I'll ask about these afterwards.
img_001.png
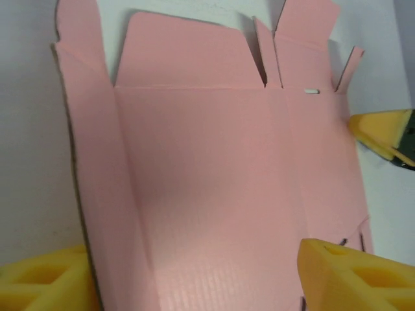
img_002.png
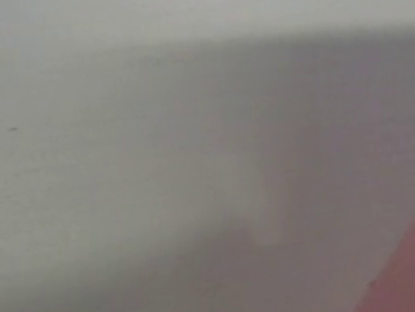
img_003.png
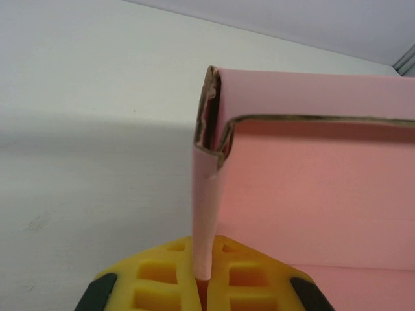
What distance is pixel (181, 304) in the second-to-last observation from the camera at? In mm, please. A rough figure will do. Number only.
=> 152
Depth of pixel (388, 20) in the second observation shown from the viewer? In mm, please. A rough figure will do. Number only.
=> 233
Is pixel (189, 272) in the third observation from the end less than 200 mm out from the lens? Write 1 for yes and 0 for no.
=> 1
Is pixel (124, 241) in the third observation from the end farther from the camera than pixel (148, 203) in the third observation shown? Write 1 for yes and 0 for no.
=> 0
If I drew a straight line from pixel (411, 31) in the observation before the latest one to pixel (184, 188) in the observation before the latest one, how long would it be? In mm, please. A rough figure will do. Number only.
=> 115
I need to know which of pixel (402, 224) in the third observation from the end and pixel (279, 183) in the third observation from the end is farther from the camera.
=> pixel (402, 224) in the third observation from the end
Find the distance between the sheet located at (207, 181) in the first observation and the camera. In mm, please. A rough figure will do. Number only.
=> 133
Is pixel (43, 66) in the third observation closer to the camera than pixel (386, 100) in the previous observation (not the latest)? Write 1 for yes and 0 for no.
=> 0
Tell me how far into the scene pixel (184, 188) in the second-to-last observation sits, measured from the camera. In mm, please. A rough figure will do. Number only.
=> 168
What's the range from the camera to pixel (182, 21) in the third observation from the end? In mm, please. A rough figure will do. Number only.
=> 135
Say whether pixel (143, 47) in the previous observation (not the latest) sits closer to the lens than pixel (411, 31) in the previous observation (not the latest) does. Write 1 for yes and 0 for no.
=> 1
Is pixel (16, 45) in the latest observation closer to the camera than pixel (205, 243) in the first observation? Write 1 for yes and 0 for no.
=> 0
